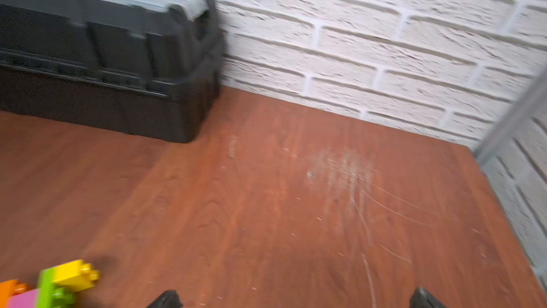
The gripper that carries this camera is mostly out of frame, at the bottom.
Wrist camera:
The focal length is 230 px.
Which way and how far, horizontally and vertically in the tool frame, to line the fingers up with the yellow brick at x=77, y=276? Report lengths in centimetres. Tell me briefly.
Move 21.2 cm left and 9.8 cm down.

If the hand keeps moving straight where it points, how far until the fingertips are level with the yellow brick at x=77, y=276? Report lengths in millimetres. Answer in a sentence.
Along where the gripper points, the separation between its tips and the yellow brick at x=77, y=276 is 94 mm.

